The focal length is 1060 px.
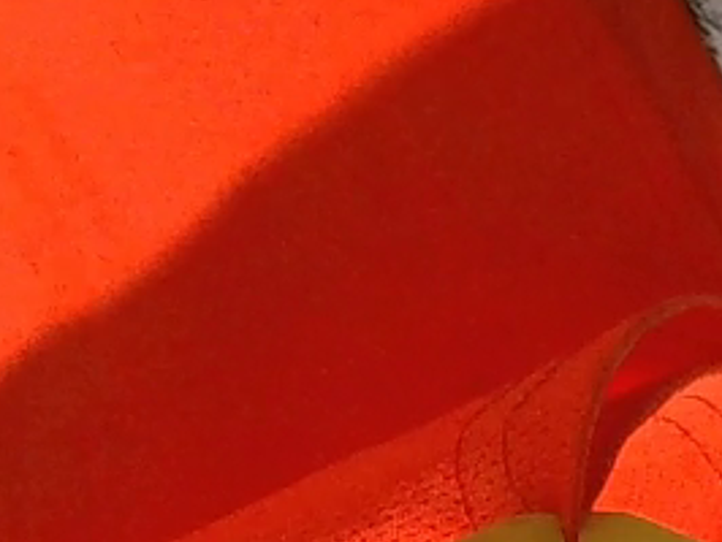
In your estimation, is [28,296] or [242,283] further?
[28,296]

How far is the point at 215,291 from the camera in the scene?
199 millimetres

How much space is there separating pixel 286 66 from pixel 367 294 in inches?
1.58

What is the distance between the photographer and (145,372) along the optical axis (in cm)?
21.3

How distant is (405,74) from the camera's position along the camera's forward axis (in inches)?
6.58

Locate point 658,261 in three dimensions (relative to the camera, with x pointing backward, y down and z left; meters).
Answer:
(-0.152, -0.001, -0.044)

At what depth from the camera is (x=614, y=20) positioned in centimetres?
14.7

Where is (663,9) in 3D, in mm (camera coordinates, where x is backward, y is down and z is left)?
(-145, -37, -43)

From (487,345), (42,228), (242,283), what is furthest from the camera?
(42,228)

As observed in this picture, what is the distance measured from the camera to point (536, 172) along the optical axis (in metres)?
0.159

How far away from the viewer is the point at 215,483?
0.683 feet

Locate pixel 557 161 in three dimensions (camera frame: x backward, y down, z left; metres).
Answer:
(-0.157, -0.016, -0.030)

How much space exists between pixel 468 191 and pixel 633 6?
3.9 cm

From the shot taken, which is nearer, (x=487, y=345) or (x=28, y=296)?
(x=487, y=345)

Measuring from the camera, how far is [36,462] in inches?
9.32

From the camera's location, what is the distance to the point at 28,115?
0.699ft

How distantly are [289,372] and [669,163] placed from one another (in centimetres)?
7.9

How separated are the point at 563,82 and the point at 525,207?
20 mm

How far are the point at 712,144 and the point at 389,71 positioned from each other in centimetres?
5.3

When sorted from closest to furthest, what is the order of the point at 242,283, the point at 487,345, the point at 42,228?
the point at 487,345 < the point at 242,283 < the point at 42,228

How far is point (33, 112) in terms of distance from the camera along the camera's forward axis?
0.212m

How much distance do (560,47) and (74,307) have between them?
0.379 ft

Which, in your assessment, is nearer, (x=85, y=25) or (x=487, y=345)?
(x=487, y=345)
